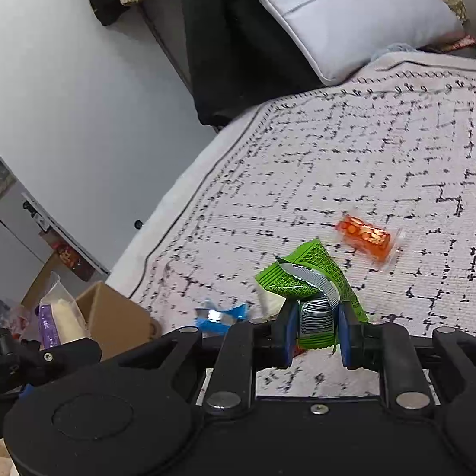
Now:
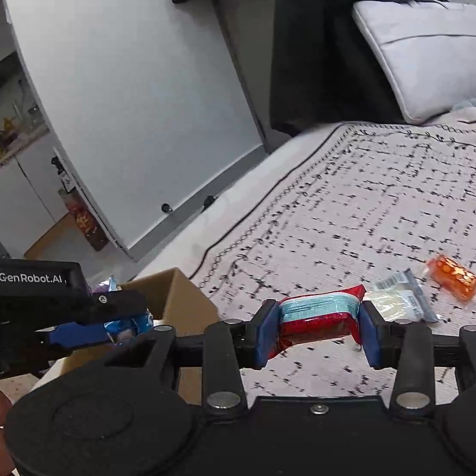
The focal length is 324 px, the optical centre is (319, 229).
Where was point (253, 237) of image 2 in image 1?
[184, 236]
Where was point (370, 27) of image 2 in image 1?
[271, 1]
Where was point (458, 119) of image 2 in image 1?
[375, 69]
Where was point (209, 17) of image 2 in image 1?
[142, 31]
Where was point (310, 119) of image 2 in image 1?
[237, 107]
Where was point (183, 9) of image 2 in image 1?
[114, 29]
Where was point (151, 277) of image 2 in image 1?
[84, 296]
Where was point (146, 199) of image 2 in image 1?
[116, 220]
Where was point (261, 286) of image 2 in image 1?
[190, 283]
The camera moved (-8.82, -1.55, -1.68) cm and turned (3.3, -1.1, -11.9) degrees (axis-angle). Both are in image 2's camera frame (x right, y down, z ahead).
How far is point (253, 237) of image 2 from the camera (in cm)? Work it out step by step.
In image 1: (184, 236)
Lens distortion: too large to triangulate
Depth by eye: about 44.5 cm
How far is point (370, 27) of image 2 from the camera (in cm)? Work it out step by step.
In image 1: (271, 1)
Lens distortion: too large to triangulate
Depth by eye: about 51.8 cm
